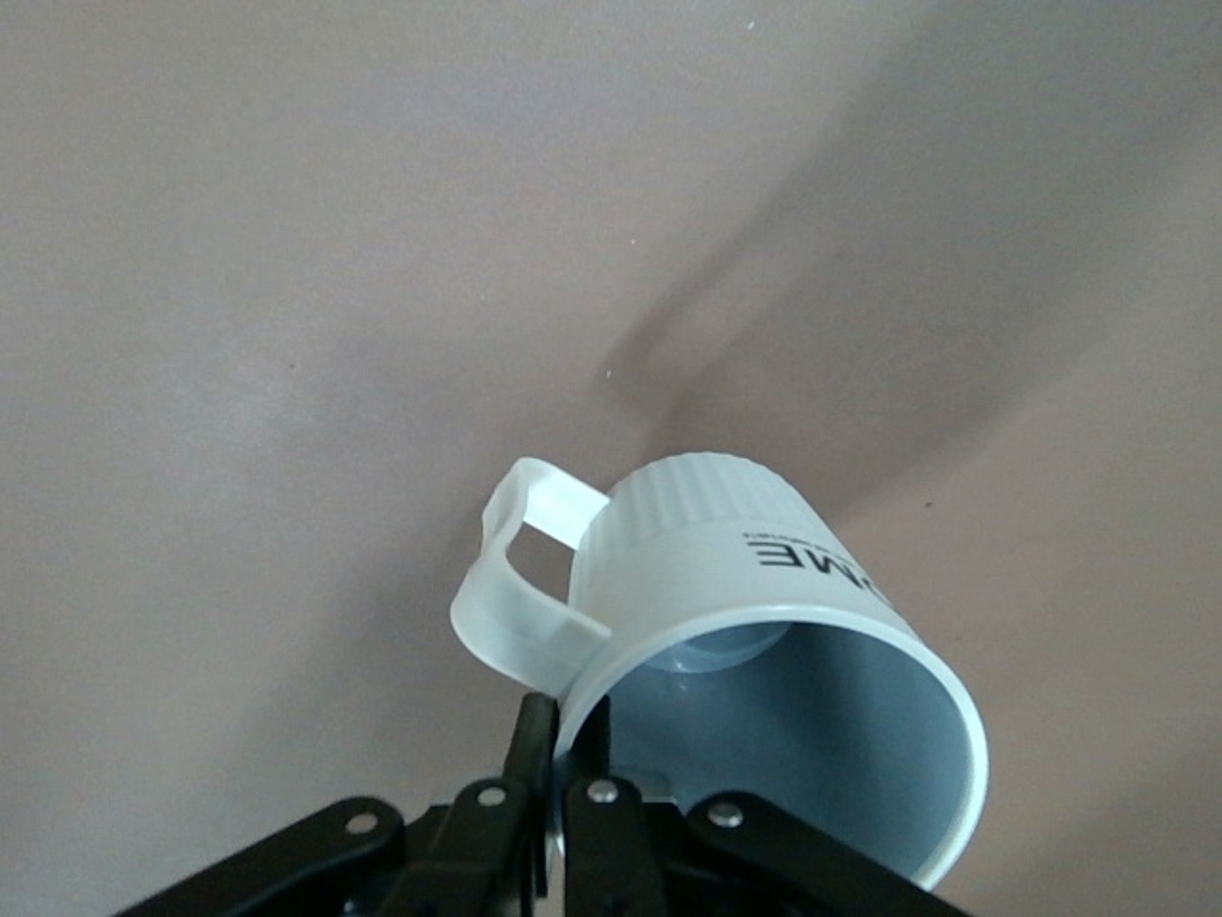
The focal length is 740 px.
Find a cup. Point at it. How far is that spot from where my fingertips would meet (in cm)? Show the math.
Where the fingertips would meet: at (567, 730), depth ≈ 16.4 cm
Cup: at (760, 669), depth ≈ 23.3 cm
Ahead = object depth - fingertip depth = 23.3 - 16.4 = 6.9 cm
Right of the fingertips ≈ 5.7 cm
Down from the fingertips ≈ 0.6 cm
Distance = sqrt(ahead^2 + right^2 + down^2) = sqrt(6.9^2 + 5.7^2 + 0.6^2) = 9.0 cm
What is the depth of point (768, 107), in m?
0.224
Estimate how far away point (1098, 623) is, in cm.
30.0
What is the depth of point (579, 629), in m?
0.148
